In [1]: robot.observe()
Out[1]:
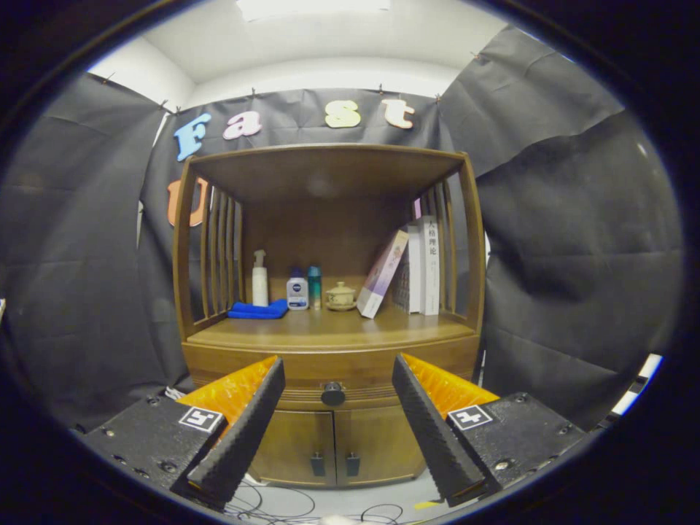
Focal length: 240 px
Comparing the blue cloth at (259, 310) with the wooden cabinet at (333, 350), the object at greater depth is the blue cloth.
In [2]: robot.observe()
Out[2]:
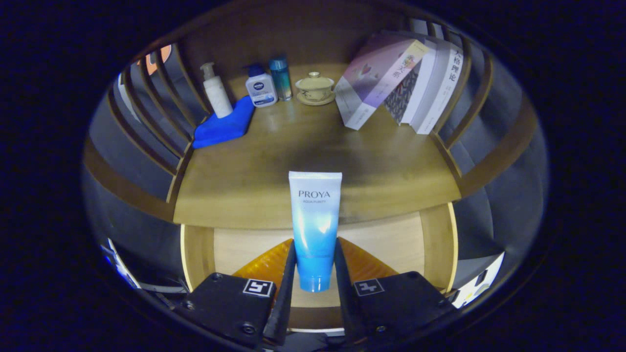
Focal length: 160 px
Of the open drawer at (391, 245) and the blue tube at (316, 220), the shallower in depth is the blue tube.
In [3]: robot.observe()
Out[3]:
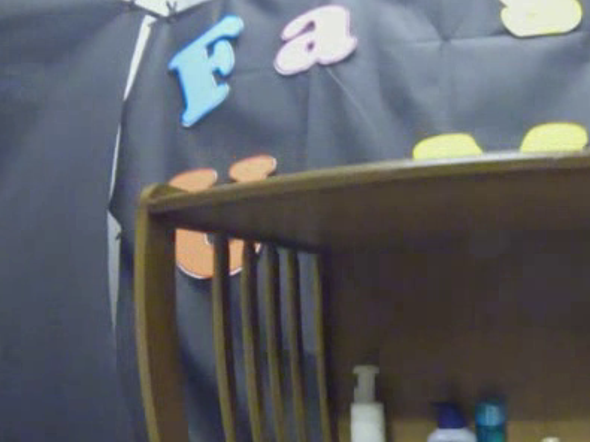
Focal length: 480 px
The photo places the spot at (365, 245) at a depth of 0.598 metres.
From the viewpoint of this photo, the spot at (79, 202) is 1.229 metres away.
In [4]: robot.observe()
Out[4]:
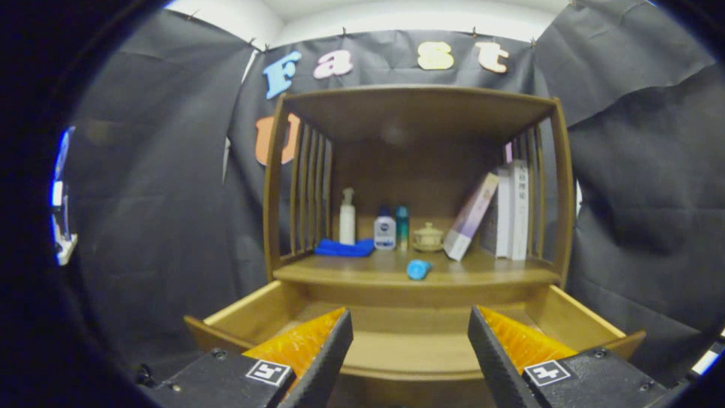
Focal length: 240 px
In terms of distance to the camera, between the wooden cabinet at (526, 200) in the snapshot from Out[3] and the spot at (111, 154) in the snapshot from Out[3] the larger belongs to the spot at (111, 154) in the snapshot from Out[3].
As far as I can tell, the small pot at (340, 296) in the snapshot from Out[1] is 0.617 metres from the camera.
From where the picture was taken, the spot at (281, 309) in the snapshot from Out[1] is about 0.568 metres away.
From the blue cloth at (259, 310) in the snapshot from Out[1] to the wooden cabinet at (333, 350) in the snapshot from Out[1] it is 0.271 metres.
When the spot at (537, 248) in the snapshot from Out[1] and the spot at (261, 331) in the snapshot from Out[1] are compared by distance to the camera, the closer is the spot at (261, 331) in the snapshot from Out[1].
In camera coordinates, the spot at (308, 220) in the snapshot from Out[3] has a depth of 0.435 metres.
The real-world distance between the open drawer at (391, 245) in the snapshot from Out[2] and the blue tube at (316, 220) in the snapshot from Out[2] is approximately 0.240 metres.
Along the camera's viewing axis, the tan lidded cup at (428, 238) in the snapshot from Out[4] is 0.619 metres out.
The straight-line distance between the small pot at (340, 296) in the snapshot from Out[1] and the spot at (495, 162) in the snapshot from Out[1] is 0.932 metres.
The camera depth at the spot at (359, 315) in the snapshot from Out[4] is 0.441 metres.
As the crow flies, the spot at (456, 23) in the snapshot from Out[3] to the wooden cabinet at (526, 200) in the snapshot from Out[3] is 0.934 metres.
